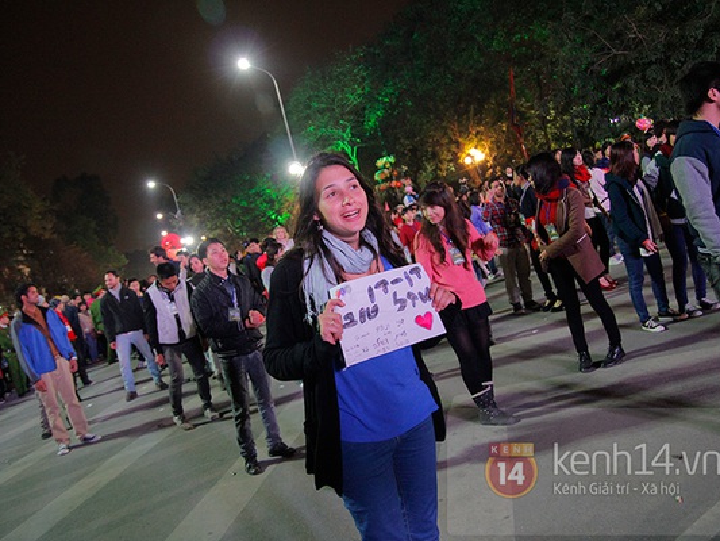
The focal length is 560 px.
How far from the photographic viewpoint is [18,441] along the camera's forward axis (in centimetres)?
994

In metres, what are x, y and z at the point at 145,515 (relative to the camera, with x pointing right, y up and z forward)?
(-1.96, -2.23, 5.11)

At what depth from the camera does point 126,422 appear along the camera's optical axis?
9.10 m

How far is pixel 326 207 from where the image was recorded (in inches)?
97.9

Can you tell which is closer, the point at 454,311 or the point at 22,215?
the point at 454,311

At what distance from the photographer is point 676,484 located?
11.2 feet

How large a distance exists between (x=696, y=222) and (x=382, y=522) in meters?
2.67

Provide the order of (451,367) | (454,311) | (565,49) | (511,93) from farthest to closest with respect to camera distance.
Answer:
1. (511,93)
2. (565,49)
3. (451,367)
4. (454,311)

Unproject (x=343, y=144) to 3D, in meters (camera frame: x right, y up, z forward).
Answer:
(-1.23, 9.59, 42.47)

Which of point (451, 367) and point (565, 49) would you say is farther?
point (565, 49)

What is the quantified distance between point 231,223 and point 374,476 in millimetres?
61286

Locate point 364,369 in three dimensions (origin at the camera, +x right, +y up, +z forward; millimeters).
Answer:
(17, -419, 2361)

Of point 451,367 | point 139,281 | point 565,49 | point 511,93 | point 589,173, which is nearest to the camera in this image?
point 451,367

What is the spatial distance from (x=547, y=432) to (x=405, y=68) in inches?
1453

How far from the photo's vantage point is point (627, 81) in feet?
58.6

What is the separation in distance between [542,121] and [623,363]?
103 feet

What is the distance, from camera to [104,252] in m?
71.6

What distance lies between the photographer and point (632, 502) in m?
3.36

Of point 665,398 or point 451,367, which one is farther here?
point 451,367

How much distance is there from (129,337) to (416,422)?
9930 mm

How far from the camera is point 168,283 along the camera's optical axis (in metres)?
8.11

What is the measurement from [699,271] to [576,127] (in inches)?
639

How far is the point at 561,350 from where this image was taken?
262 inches
